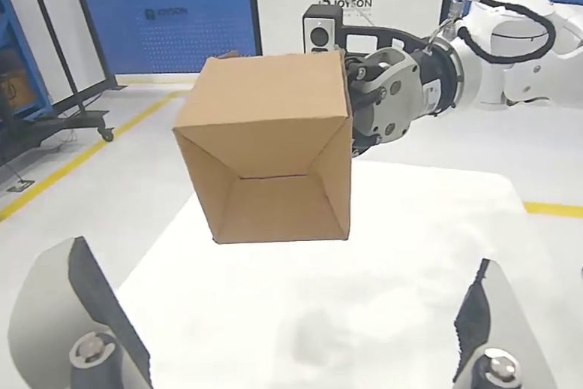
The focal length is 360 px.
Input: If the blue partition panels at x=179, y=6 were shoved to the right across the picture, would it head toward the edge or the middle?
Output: the middle
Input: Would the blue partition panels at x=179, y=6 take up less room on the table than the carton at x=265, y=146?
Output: no
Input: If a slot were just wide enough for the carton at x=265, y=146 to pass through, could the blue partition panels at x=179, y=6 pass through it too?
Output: no
